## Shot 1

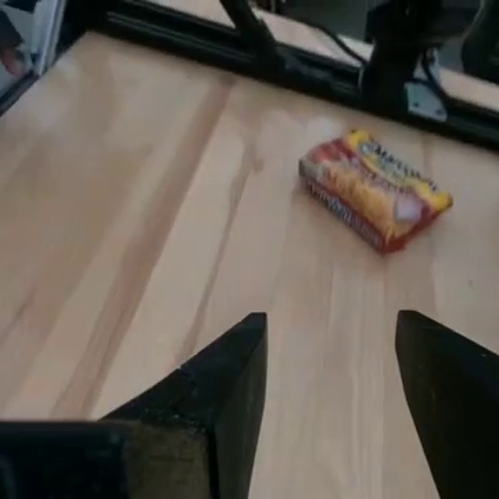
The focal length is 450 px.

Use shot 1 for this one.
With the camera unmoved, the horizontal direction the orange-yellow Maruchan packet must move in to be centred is left.
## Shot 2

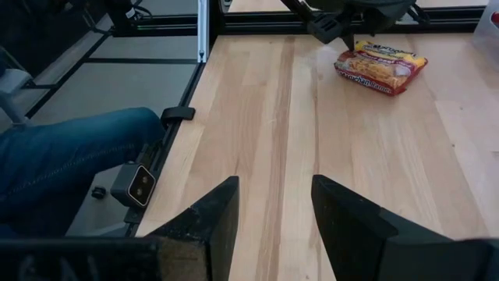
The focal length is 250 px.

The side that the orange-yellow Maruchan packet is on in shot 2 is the right.
